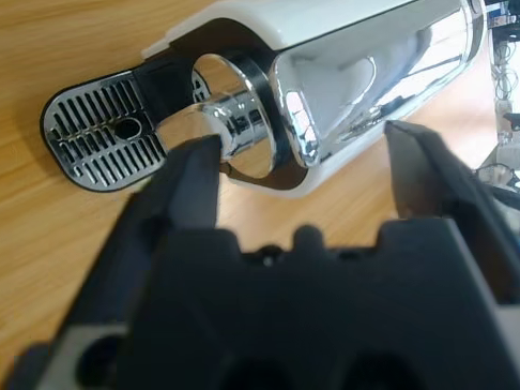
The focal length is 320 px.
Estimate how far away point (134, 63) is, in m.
0.28
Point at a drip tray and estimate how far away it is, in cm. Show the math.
Location: (101, 137)
Opposite edges: (79, 84), (123, 187)
Apparent span = sqrt((123 - 79)^2 + (187 - 84)^2) = 112 px
Physical span ≈ 8.4 cm
Distance from the camera = focal length * physical span / apparent span = 320 * 8.4 / 112 = 24.0 cm
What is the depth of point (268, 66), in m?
0.13
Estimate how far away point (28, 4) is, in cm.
22.6
